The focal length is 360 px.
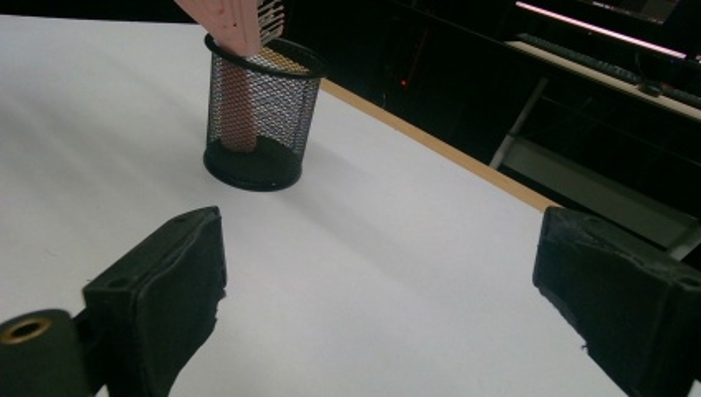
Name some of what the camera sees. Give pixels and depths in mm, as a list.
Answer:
- cup (257, 116): 251 mm

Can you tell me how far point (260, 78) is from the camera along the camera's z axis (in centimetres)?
23.4

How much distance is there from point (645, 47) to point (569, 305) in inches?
63.55

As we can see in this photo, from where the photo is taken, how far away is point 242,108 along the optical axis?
0.814ft

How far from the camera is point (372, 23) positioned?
161.3cm

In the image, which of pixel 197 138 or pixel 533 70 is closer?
pixel 197 138

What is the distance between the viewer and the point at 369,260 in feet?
0.843

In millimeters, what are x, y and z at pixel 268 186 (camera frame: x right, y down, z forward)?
(-65, -10, 288)

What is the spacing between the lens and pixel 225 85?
0.795 ft

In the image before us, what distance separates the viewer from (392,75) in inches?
70.18

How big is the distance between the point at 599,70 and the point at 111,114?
1.447 metres

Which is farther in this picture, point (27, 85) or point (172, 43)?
point (172, 43)

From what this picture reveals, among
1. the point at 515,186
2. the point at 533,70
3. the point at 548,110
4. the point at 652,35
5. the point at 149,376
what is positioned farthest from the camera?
the point at 548,110

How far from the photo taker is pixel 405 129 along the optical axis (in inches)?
21.09

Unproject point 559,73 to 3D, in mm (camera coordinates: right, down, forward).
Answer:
(574, -341, 976)

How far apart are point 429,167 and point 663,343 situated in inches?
13.87

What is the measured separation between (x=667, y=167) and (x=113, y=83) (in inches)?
73.35

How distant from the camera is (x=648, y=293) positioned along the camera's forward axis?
6.5cm
